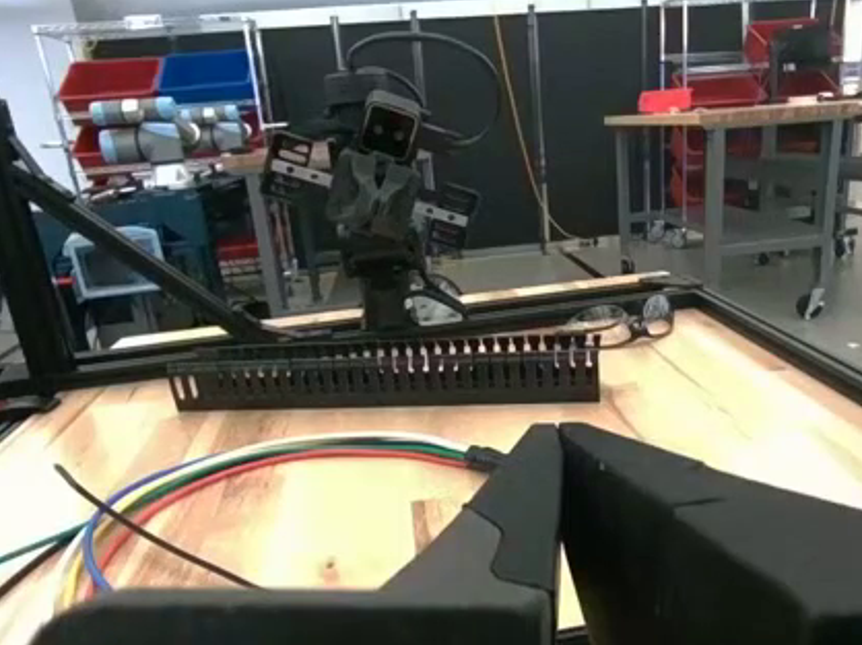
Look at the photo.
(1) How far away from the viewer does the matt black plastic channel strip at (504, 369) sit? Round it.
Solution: 59 centimetres.
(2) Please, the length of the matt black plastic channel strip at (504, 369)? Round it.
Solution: Looks like 41 centimetres.
